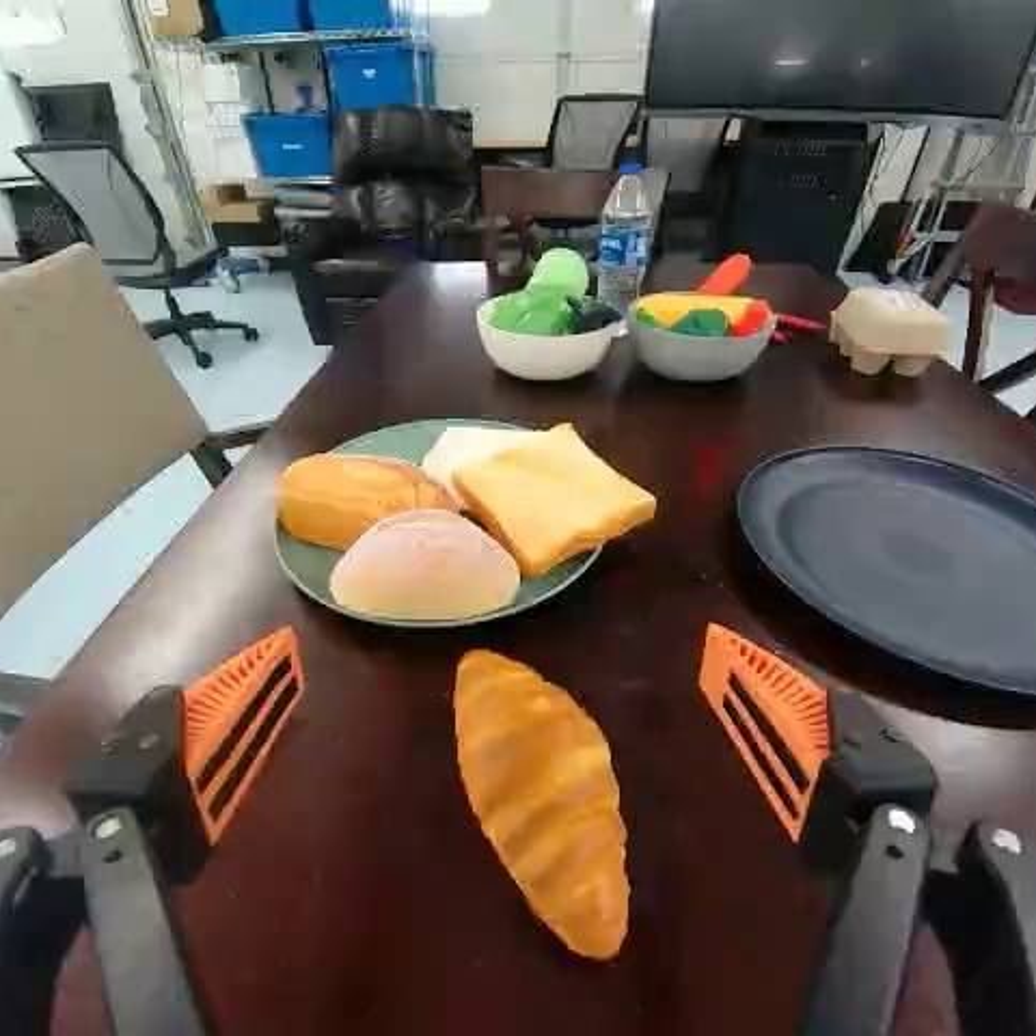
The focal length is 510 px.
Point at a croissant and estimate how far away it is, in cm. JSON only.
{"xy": [544, 810], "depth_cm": 20.6}
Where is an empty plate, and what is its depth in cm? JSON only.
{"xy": [946, 566], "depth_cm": 36.4}
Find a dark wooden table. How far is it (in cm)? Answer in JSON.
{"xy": [333, 875], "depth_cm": 22.2}
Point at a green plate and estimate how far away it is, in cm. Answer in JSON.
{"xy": [400, 443], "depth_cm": 48.3}
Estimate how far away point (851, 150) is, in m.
2.537
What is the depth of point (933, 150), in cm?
303.2
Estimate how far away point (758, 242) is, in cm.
285.6
